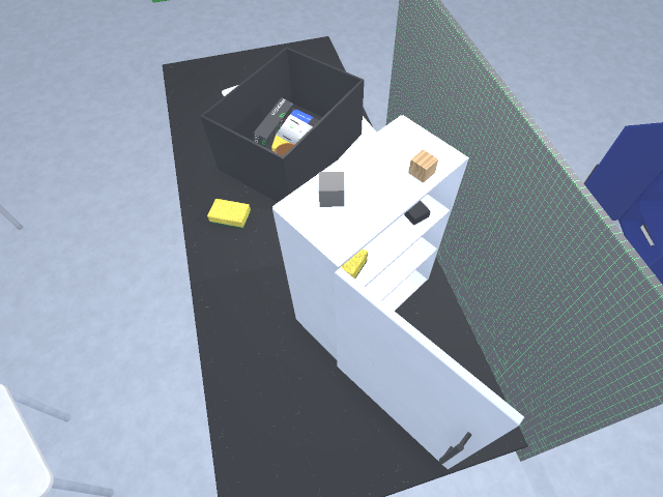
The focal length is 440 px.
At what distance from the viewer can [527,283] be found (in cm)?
139.1

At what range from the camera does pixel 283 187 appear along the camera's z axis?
1.29m

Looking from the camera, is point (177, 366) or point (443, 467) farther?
point (177, 366)

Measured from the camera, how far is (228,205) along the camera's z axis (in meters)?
1.33

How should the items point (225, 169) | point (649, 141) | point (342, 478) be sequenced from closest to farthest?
point (342, 478)
point (225, 169)
point (649, 141)

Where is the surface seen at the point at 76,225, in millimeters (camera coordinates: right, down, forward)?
(-1391, -128, 2457)

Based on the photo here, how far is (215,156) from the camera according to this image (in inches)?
55.18

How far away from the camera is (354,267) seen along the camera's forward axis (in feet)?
2.75

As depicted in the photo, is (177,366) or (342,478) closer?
(342,478)

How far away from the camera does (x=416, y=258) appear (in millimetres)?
1071

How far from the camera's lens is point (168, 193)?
2.57 m

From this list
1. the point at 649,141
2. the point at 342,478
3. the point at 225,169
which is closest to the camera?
the point at 342,478

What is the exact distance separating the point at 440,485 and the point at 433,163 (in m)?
1.46

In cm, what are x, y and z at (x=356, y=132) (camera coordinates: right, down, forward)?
(8.6, -39.4, 149.2)

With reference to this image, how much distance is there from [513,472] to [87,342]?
194.1 cm

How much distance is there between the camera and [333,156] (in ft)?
4.69

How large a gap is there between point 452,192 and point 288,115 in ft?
2.30

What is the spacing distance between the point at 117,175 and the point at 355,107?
1.83m

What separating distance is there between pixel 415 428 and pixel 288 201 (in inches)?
21.65

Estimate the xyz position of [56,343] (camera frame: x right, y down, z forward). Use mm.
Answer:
(-1272, 438, 2089)

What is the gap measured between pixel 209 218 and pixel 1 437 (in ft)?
3.19

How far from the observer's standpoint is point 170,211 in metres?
2.49

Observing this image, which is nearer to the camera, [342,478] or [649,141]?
[342,478]
